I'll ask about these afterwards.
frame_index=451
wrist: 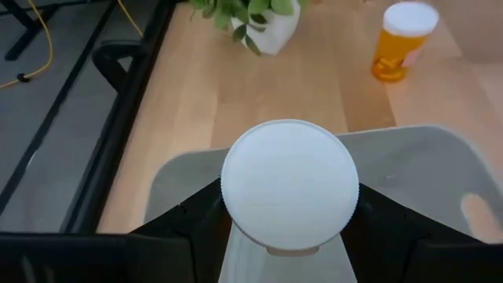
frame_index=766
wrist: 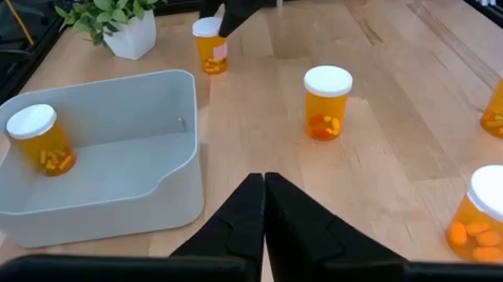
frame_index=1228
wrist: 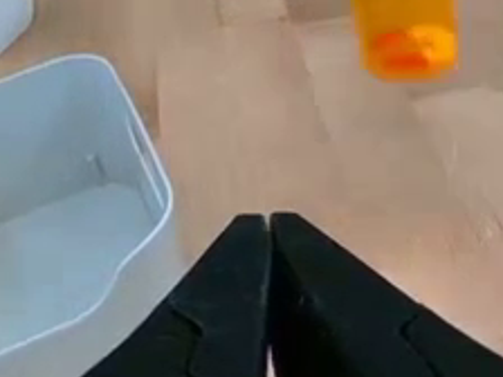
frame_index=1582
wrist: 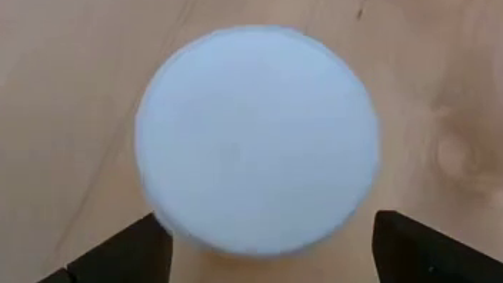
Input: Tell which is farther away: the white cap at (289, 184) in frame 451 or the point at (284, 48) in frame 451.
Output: the point at (284, 48) in frame 451
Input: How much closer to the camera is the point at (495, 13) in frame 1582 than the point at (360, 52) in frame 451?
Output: 12.8 centimeters
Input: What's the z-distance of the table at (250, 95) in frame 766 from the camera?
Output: roughly 42.9 centimeters
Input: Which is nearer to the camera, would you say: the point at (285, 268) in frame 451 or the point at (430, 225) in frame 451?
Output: the point at (430, 225) in frame 451
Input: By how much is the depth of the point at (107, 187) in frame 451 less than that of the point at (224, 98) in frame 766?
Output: 18.0 centimeters
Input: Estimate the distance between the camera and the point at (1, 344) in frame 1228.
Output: roughly 32.2 centimeters
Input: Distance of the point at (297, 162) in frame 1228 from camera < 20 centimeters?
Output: no
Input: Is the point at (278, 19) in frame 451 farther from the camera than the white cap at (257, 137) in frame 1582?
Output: yes
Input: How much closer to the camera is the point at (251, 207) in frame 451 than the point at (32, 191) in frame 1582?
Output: 6.1 centimeters
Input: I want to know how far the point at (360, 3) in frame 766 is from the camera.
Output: roughly 60.2 centimeters
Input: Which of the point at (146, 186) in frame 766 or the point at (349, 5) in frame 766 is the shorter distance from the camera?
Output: the point at (146, 186) in frame 766
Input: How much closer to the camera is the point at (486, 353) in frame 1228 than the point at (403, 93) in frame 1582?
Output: 9.4 centimeters
